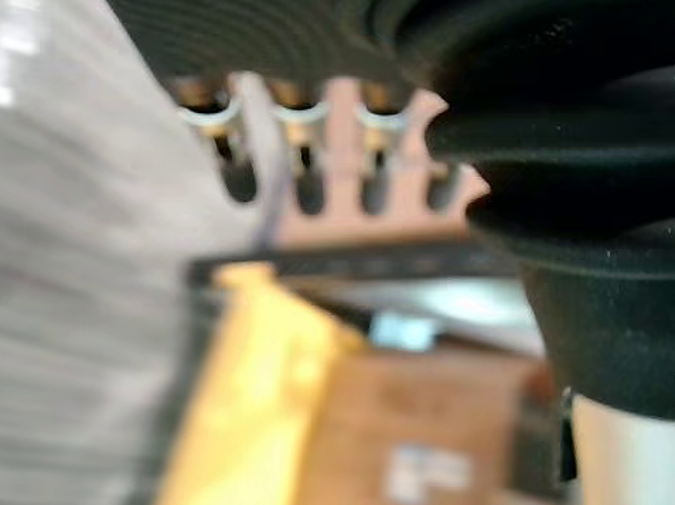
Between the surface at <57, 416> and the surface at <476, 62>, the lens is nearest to the surface at <476, 62>.
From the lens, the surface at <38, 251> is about 54.7 centimetres away.
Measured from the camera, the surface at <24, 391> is 51.7 centimetres away.
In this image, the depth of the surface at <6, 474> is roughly 49.3 centimetres.
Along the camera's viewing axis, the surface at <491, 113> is 6.9 centimetres out.
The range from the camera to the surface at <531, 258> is 7.5 centimetres.
